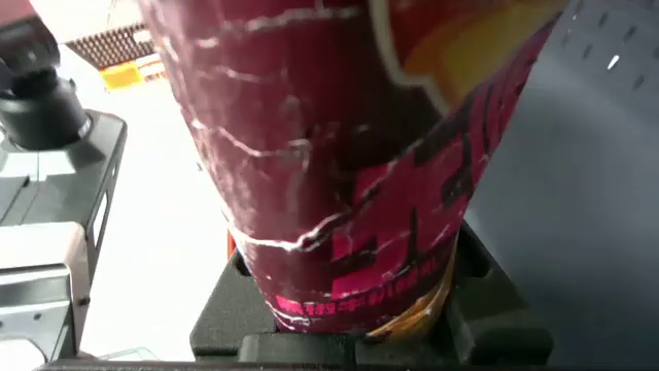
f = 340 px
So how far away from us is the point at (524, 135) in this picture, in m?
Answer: Close to 0.276m.
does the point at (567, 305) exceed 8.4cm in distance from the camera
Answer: Yes.
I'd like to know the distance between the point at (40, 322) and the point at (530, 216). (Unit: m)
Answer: It comes to 0.440m.
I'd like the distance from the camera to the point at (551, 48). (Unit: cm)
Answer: 31.5cm or so.
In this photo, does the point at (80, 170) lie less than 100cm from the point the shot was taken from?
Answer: Yes.
